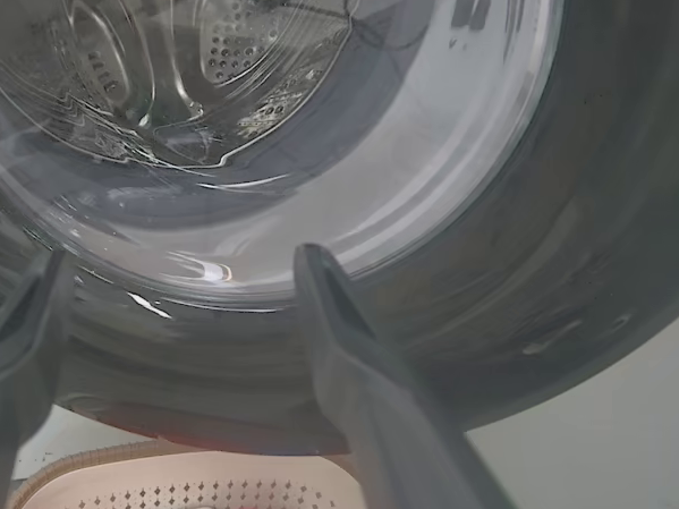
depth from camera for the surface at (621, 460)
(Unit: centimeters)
75.4 cm
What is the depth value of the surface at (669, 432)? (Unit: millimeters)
809 mm
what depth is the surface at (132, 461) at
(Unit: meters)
0.440 m
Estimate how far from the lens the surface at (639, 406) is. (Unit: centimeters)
83.8 cm
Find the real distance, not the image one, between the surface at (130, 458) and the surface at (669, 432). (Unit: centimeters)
68.6 cm
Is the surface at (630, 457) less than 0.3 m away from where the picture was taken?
no
